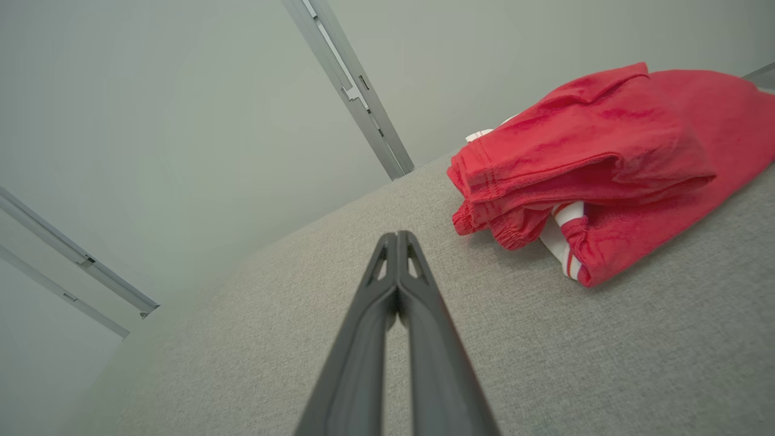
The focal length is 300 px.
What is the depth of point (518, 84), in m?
0.69
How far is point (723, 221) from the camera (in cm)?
18.4
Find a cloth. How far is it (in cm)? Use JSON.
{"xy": [628, 143], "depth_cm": 17.0}
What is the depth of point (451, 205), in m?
0.34
